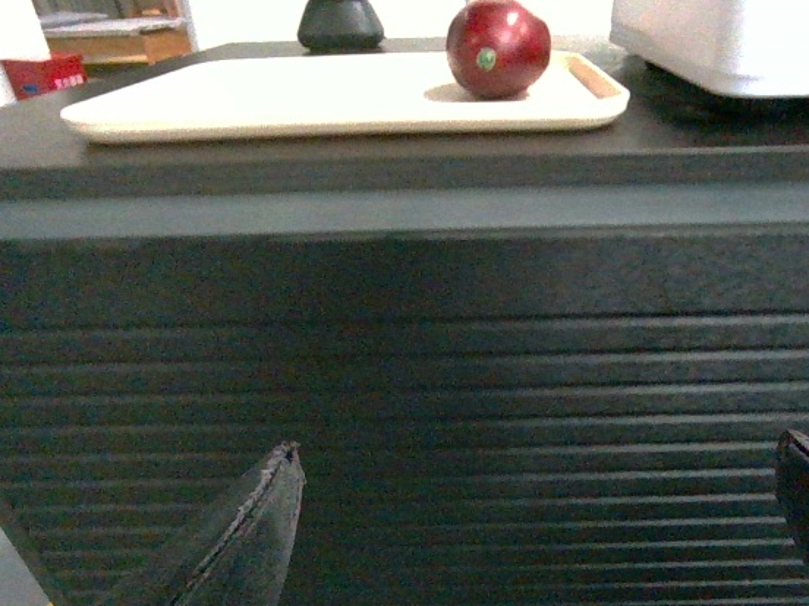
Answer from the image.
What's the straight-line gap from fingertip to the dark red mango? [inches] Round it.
12 inches from the fingertips.

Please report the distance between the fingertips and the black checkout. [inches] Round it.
8 inches from the fingertips.

